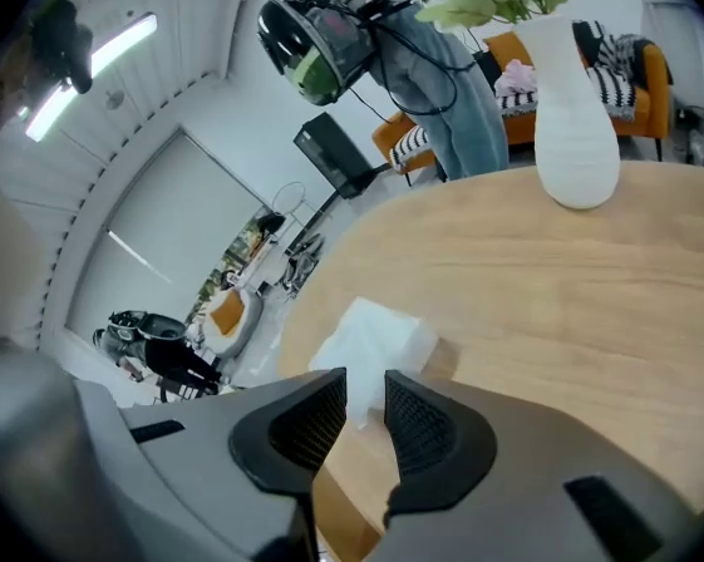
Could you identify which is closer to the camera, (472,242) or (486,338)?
(486,338)

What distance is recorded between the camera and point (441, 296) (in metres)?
0.21

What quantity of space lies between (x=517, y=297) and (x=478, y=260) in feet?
0.22

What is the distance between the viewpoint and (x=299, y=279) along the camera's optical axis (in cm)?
168.7

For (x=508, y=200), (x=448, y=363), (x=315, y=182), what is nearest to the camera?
(x=448, y=363)

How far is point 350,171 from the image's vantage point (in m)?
2.06

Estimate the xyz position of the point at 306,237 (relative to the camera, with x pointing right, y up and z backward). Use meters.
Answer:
(-0.653, 0.619, -2.671)

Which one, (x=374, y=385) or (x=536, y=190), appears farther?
(x=536, y=190)

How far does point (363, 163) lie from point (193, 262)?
8.615 feet

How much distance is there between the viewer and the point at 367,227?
45.5 cm

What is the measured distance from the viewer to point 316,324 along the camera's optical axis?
1.176 ft

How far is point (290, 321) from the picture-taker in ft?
1.46

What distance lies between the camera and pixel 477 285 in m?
0.18

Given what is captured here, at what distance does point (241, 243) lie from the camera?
2.56 m

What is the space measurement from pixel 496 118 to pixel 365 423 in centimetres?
84.2

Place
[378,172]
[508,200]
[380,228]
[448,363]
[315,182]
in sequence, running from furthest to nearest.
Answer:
[315,182] → [378,172] → [380,228] → [508,200] → [448,363]

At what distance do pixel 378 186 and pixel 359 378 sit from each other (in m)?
2.13

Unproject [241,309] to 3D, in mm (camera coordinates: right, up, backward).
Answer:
(-1326, -339, -2122)

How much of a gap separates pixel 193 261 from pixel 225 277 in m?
0.50

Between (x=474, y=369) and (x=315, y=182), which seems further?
(x=315, y=182)

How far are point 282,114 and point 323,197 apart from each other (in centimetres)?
135.3

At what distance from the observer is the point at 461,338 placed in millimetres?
166

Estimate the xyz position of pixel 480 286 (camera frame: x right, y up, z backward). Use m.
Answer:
(0.138, -0.007, -0.179)
